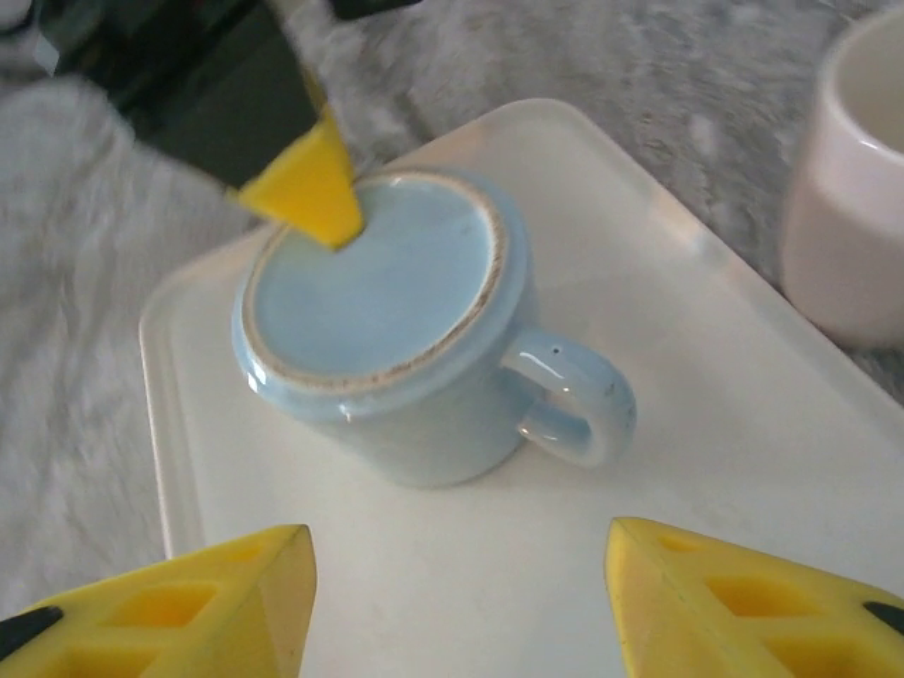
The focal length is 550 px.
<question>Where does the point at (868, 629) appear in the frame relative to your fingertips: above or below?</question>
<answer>below</answer>
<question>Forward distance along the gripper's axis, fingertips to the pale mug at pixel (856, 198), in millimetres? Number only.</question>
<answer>91</answer>
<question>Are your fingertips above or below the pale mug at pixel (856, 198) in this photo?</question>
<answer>below</answer>
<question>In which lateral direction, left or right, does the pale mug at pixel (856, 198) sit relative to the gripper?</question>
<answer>right</answer>
